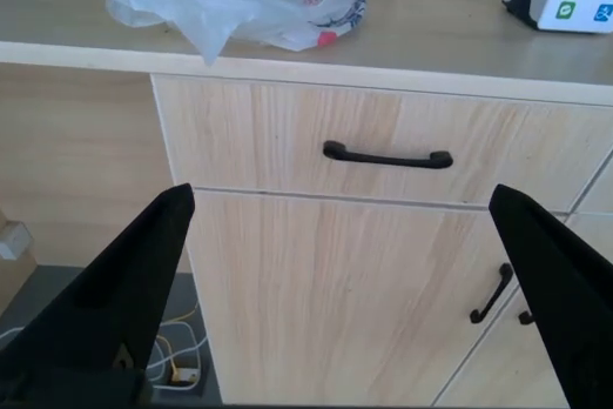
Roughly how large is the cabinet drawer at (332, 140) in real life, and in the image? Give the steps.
Actual span ≈ 37.5 cm
Opposite edges: (164, 129), (600, 160)
Span in the image = √((600 − 164)² + (160 − 129)²) = 437 px
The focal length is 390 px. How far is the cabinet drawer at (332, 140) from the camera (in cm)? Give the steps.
Depth = focal length × actual span ÷ span in the image = 390 × 37.5 ÷ 437 = 33.5 cm
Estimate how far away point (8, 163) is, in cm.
95.8
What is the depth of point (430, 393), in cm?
68.3
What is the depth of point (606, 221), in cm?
38.0
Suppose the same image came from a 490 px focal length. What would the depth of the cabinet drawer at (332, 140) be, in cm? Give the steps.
Depth = focal length × actual span ÷ span in the image = 490 × 37.5 ÷ 437 = 42.0 cm
